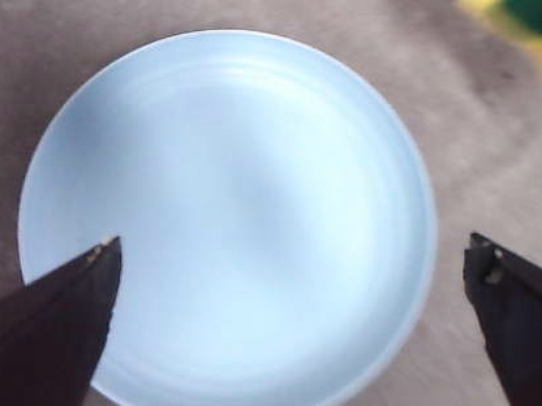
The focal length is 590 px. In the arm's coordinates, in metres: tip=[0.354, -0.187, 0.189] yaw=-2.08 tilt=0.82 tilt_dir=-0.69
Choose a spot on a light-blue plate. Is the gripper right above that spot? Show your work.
Light-blue plate: pixel (259, 181)
Where the gripper would land: (228, 344)
Error right in the picture: about 0.013 m
Error up in the picture: about 0.082 m
Picture right, in the arm's axes = (cos(yaw), sin(yaw)) = (cos(-2.08), sin(-2.08)) = (-0.487, -0.873)
Picture up, in the arm's axes = (-sin(yaw), cos(yaw)) = (0.873, -0.487)
Move = error right * picture right + error up * picture up = 0.013 * (-0.487, -0.873) + 0.082 * (0.873, -0.487) = (0.065, -0.051) m
Target = tip + move = (0.354, -0.187) + (0.065, -0.051) = (0.419, -0.238) m
Distance to move = sqrt(0.065^2 + (-0.051)^2) = 0.083 m
Lined up (within 0.02 m)? 0.083 >= 0.02, so no
